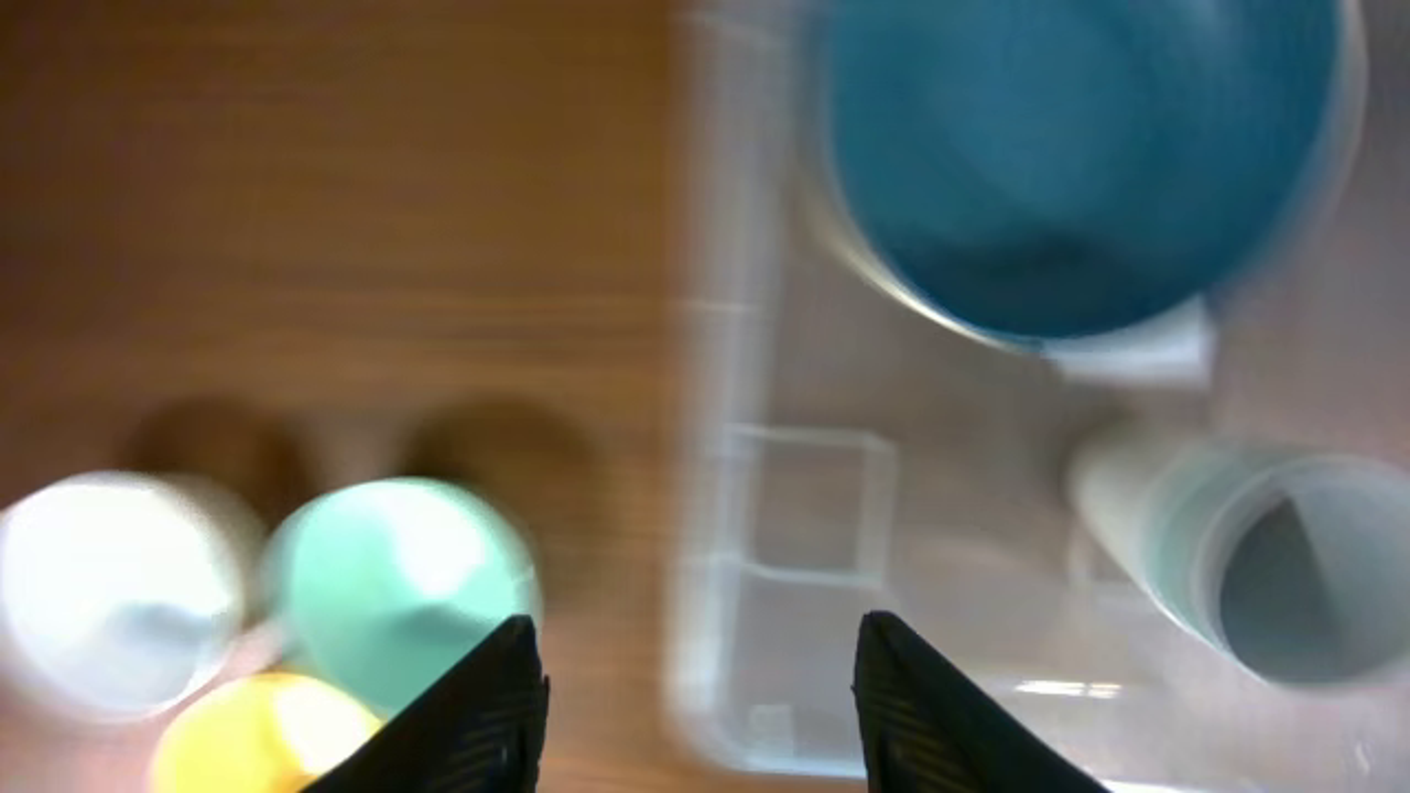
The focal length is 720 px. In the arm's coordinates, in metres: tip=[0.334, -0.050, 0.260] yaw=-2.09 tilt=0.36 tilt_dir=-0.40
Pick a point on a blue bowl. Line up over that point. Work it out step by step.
Blue bowl: pixel (1080, 153)
Spot straight below the gripper: (730, 410)
Offset right in the image ≈ 0.157 m
Offset up in the image ≈ 0.122 m
Image right, in the arm's axes = (cos(yaw), sin(yaw)) = (cos(-2.09), sin(-2.09)) = (-0.496, -0.868)
Image up, in the arm's axes = (-sin(yaw), cos(yaw)) = (0.868, -0.496)
Move = offset right · image right + offset up · image up = 0.157 · (-0.496, -0.868) + 0.122 · (0.868, -0.496) = (0.028, -0.197) m
New position = tip + move = (0.334, -0.050) + (0.028, -0.197) = (0.362, -0.247) m
Length of the move = √(0.028² + (-0.197)²) = 0.199 m
Lined up before moving (within 0.02 m)? 0.199 ≥ 0.02, so no
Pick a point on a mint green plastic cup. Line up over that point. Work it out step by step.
Mint green plastic cup: pixel (404, 576)
Spot straight below the gripper: (730, 410)
Offset right in the image ≈ -0.172 m
Offset up in the image ≈ -0.092 m
Image right, in the arm's axes = (cos(yaw), sin(yaw)) = (cos(-2.09), sin(-2.09)) = (-0.496, -0.868)
Image up, in the arm's axes = (-sin(yaw), cos(yaw)) = (0.868, -0.496)
Move = offset right · image right + offset up · image up = -0.172 · (-0.496, -0.868) + (-0.092) · (0.868, -0.496) = (0.005, 0.195) m
New position = tip + move = (0.334, -0.050) + (0.005, 0.195) = (0.339, 0.145) m
Length of the move = √(0.005² + 0.195²) = 0.195 m
Lined up before moving (within 0.02 m)? 0.195 ≥ 0.02, so no
